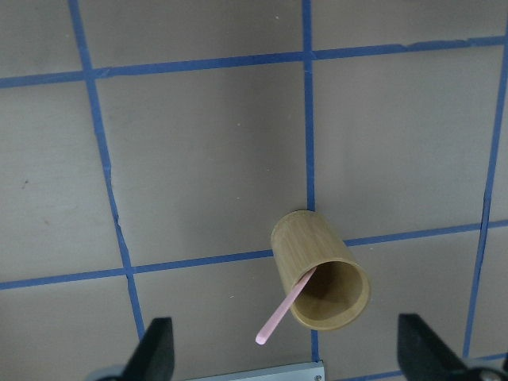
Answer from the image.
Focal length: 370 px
Pointing the TCP at the thin pink chopstick means moving it in the image down.
Ignoring sideways offset, the thin pink chopstick is ahead of the fingertips along the tool axis by 6.4 inches.
